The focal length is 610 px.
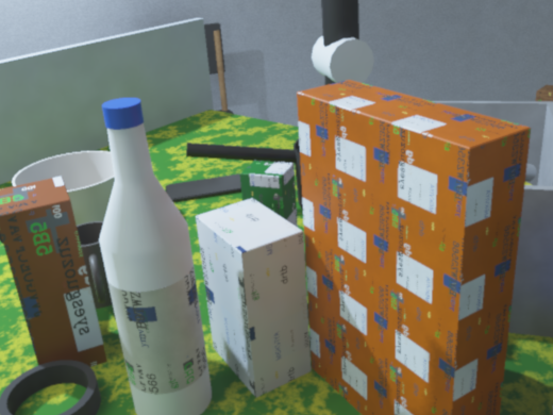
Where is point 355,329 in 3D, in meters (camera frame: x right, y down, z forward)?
(0.069, 0.106, 0.533)

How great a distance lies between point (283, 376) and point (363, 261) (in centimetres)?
17.9

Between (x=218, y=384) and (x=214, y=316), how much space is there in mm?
68

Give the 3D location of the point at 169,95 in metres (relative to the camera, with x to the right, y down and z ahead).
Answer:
(-0.251, -0.264, 1.417)

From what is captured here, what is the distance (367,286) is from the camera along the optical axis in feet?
1.635

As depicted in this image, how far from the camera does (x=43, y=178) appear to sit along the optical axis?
3.234ft

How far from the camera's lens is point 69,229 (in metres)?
0.587

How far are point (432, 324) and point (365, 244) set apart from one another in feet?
0.266

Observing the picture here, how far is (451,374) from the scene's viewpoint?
1.439 feet

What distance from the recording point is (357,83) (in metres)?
0.515

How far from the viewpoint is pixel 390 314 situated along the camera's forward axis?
18.96 inches

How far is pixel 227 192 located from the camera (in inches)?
40.85

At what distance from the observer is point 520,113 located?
84.0cm

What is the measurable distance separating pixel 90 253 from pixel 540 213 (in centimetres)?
49.8

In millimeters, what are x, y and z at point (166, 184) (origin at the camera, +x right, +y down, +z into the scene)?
(-200, -42, 1100)

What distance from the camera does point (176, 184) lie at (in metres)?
1.076

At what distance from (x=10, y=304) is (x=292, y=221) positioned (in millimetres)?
389
